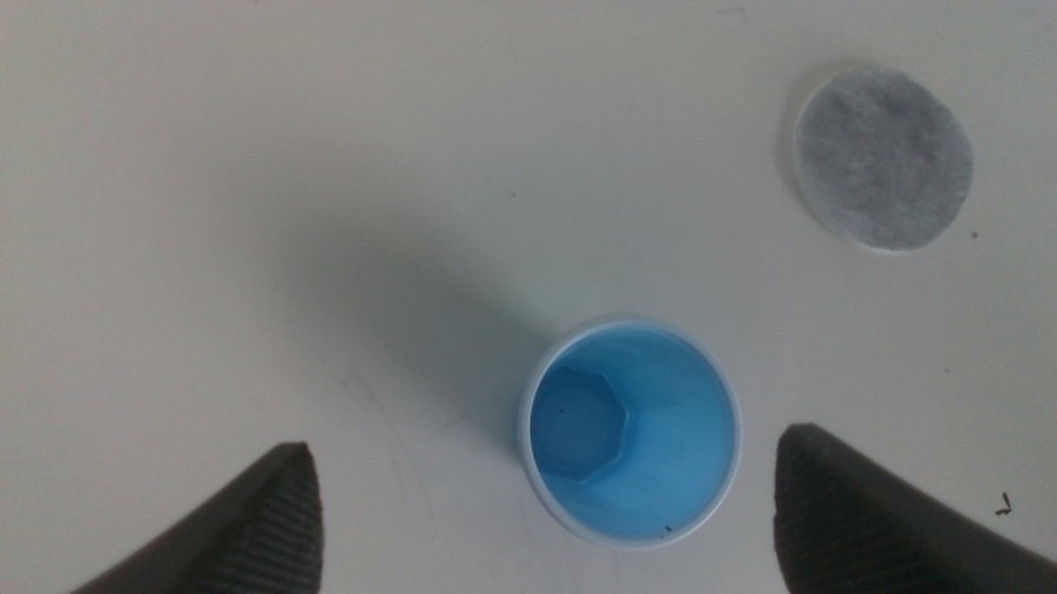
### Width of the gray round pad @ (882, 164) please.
about 86 mm

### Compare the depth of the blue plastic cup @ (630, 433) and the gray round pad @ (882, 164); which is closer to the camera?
the blue plastic cup

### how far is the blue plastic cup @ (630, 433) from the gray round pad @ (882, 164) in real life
about 175 mm

